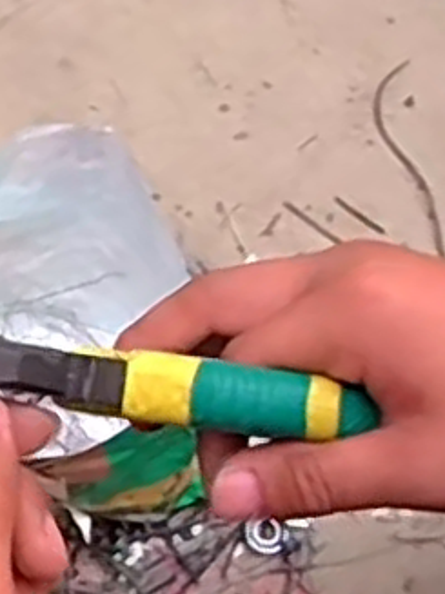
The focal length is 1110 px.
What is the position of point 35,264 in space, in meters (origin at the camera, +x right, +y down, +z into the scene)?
(-0.152, -0.027, 0.896)

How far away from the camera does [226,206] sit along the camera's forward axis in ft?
3.407

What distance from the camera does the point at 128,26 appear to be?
113.3 cm

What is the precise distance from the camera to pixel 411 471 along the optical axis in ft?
1.006

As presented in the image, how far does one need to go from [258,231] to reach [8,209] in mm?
292

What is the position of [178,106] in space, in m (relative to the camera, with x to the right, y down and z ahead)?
(-0.043, -0.184, 1.095)

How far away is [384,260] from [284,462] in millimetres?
63

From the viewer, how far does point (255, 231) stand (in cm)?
103.4

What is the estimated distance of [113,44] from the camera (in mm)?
1123

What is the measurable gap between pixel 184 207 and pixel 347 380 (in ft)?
2.376

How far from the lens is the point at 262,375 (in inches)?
12.14

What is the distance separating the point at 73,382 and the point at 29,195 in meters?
0.536

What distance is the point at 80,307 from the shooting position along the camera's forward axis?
3.126ft

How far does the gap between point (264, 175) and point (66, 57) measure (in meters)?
0.243

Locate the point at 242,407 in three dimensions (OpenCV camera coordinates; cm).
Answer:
(0.5, 3.0, 30.3)

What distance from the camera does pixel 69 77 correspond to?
1.112 meters

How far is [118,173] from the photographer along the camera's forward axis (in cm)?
76.0

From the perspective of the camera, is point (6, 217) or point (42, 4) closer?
point (6, 217)

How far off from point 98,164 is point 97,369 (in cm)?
50.0
